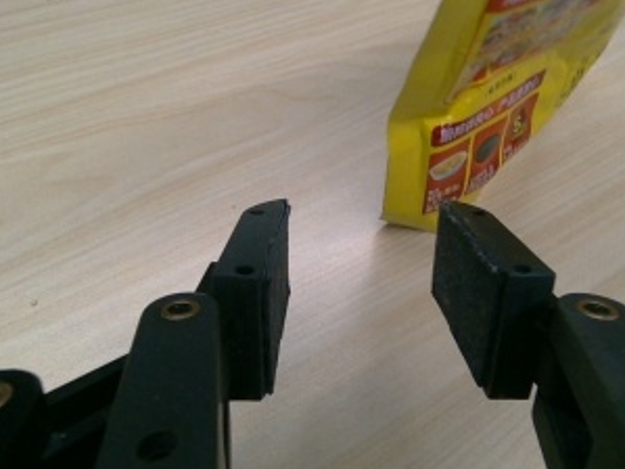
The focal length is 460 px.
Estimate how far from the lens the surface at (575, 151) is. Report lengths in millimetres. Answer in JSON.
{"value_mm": 194}

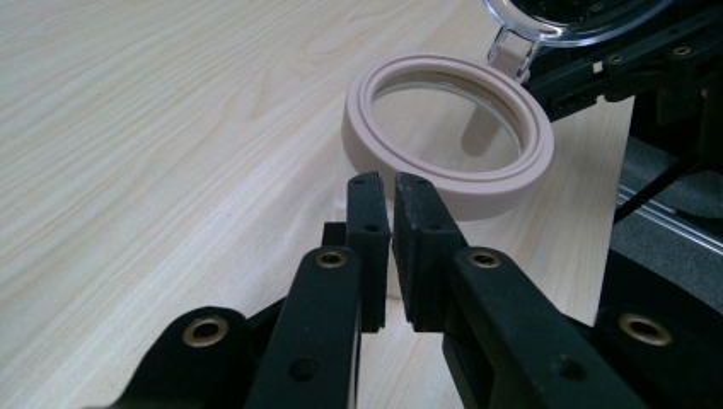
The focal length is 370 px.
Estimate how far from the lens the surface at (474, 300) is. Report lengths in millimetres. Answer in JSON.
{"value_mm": 66}

